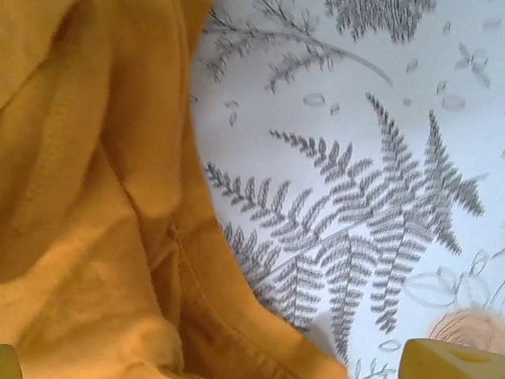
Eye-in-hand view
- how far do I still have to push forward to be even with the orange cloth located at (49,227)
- 0.036 m
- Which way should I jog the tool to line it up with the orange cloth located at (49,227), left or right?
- left
